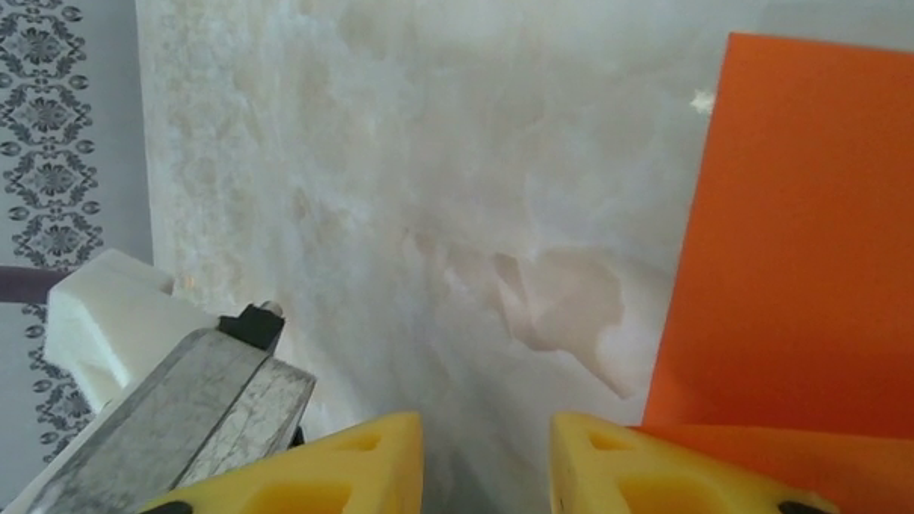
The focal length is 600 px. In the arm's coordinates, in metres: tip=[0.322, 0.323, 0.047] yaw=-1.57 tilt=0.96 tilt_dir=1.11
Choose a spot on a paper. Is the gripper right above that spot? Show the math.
Paper: at (831, 256)
Where the gripper would land: (633, 386)
Gap right in the picture: about 0.036 m
Gap up in the picture: about 0.030 m
Picture right, in the arm's axes = (cos(yaw), sin(yaw)) = (cos(-1.57), sin(-1.57)) = (0.001, -1.000)
Picture up, in the arm's axes = (-sin(yaw), cos(yaw)) = (1.000, 0.001)
Move = gap right * picture right + gap up * picture up = 0.036 * (0.001, -1.000) + 0.030 * (1.000, 0.001) = (0.030, -0.036) m
New position = tip + move = (0.322, 0.323) + (0.030, -0.036) = (0.352, 0.287) m
Length of the move = sqrt(0.030^2 + (-0.036)^2) = 0.047 m
Lined up (within 0.02 m)? 0.047 >= 0.02, so no
